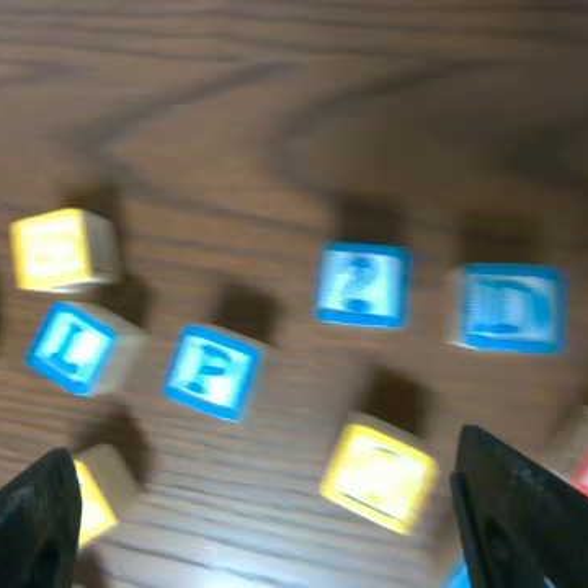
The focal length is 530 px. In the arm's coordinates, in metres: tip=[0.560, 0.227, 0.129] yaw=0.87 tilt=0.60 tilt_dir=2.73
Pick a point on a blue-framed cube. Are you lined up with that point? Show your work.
Blue-framed cube: at (366, 270)
Going straight down, the gripper lands at: (313, 418)
Gap right in the picture ≈ 0.023 m
Gap up in the picture ≈ 0.057 m
Picture right, in the arm's axes = (cos(yaw), sin(yaw)) = (cos(0.87), sin(0.87)) = (0.645, 0.764)
Picture up, in the arm's axes = (-sin(yaw), cos(yaw)) = (-0.764, 0.645)
Move = gap right * picture right + gap up * picture up = 0.023 * (0.645, 0.764) + 0.057 * (-0.764, 0.645) = (-0.029, 0.054) m
New position = tip + move = (0.560, 0.227) + (-0.029, 0.054) = (0.531, 0.281) m
Distance to move = sqrt((-0.029)^2 + 0.054^2) = 0.061 m
Lined up (within 0.02 m)? 0.061 >= 0.02, so no
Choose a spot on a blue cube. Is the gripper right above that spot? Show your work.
Blue cube: at (512, 320)
Going straight down, the gripper lands at: (313, 418)
Gap right in the picture ≈ 0.072 m
Gap up in the picture ≈ 0.037 m
Picture right, in the arm's axes = (cos(yaw), sin(yaw)) = (cos(0.87), sin(0.87)) = (0.645, 0.764)
Picture up, in the arm's axes = (-sin(yaw), cos(yaw)) = (-0.764, 0.645)
Move = gap right * picture right + gap up * picture up = 0.072 * (0.645, 0.764) + 0.037 * (-0.764, 0.645) = (0.018, 0.079) m
New position = tip + move = (0.560, 0.227) + (0.018, 0.079) = (0.578, 0.306) m
Distance to move = sqrt(0.018^2 + 0.079^2) = 0.081 m
Lined up (within 0.02 m)? 0.081 >= 0.02, so no
